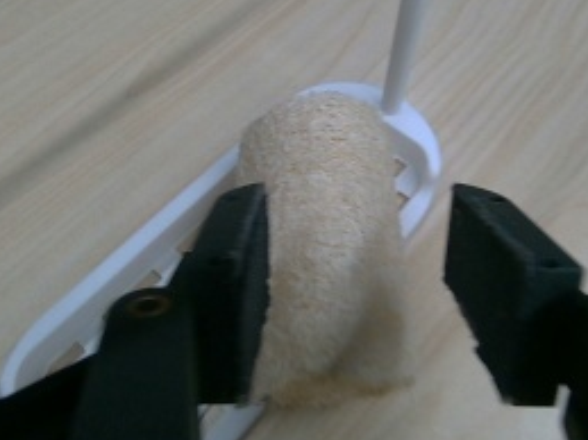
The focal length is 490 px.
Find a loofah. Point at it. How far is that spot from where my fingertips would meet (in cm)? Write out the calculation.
Where the fingertips would meet: pixel (357, 225), depth ≈ 11.4 cm
Loofah: pixel (316, 153), depth ≈ 13.3 cm
Ahead = object depth - fingertip depth = 13.3 - 11.4 = 1.9 cm
Right of the fingertips ≈ -0.9 cm
Down from the fingertips ≈ -1.8 cm
Distance = √(ahead² + right² + down²) = √(1.9² + (-0.9)² + (-1.8)²) = 2.8 cm
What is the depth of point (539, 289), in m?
0.073
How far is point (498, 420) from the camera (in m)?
0.149
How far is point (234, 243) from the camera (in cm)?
7.7
